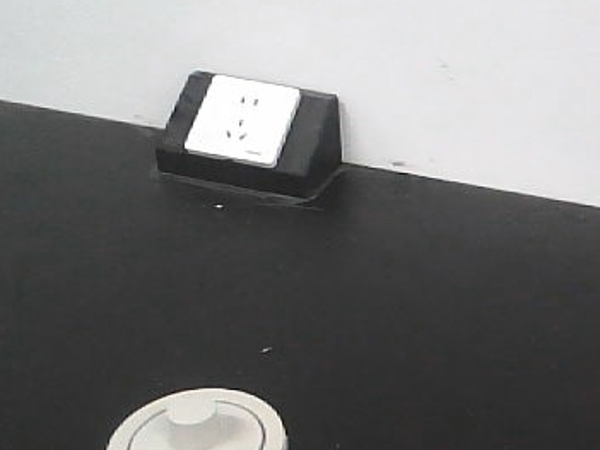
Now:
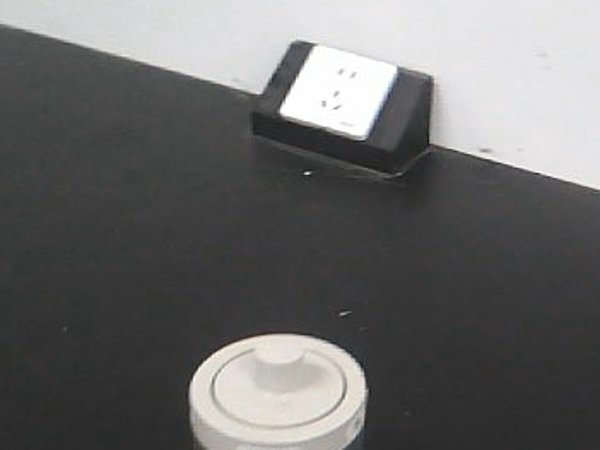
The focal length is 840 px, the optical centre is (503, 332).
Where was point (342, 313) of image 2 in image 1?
[265, 350]
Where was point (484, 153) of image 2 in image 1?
[397, 166]
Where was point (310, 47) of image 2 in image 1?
[210, 77]
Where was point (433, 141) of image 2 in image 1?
[345, 159]
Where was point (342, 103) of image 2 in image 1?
[247, 132]
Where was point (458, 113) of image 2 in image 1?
[367, 129]
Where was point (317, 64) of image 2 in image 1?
[218, 94]
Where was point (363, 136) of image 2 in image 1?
[272, 162]
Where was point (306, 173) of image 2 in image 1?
[218, 206]
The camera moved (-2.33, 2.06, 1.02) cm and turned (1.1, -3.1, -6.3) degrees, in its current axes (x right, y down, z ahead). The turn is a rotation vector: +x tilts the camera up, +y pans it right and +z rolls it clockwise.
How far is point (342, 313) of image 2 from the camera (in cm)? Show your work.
In image 1: (265, 350)
Lens distortion: small
With the camera's turn undone = (265, 350) rotated by (-1.1, 3.1, 6.3) degrees = (312, 342)
Parallax in x = 312 - 342 = -30 px
Pixels from centre = 312 - 503 = -191 px
Depth = (focal length * move right - pixels from centre * move ahead) / parallax = (840 * (-2.33) - (-191) * 1.02) / (-30) = (-1957.2 - (-194.82)) / (-30) = -1762.38 / (-30) = 58.7 cm
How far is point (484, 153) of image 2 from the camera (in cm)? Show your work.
In image 1: (397, 166)
Lens distortion: small
With the camera's turn undone = (397, 166) rotated by (-1.1, 3.1, 6.3) degrees = (461, 175)
Parallax in x = 461 - 484 = -23 px
Pixels from centre = 461 - 503 = -42 px
Depth = (focal length * move right - pixels from centre * move ahead) / parallax = (840 * (-2.33) - (-42) * 1.02) / (-23) = (-1957.2 - (-42.84)) / (-23) = -1914.36 / (-23) = 83.2 cm
